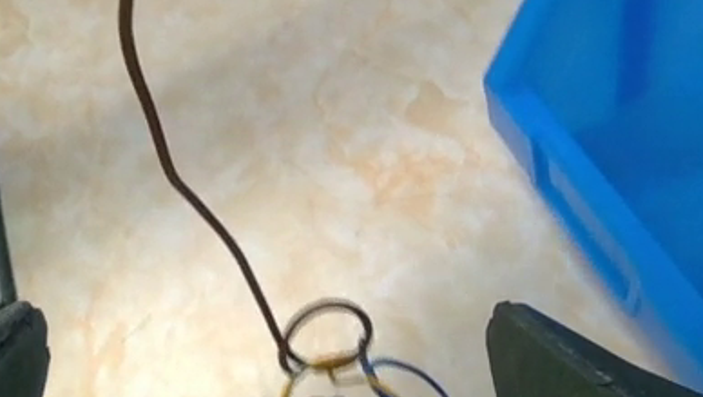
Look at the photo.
Relative to the camera, the spot at pixel column 432, row 296 sits at a depth of 357mm.
A string stretched from the spot at pixel column 432, row 296 to the spot at pixel column 337, row 387 would measure 59mm.
The spot at pixel column 337, row 387 lies at roughly 344mm from the camera.
Of the spot at pixel column 466, row 11 and the spot at pixel column 343, row 247, the camera is farther from the spot at pixel column 466, row 11.
The depth of the spot at pixel column 403, row 62 is 433mm.
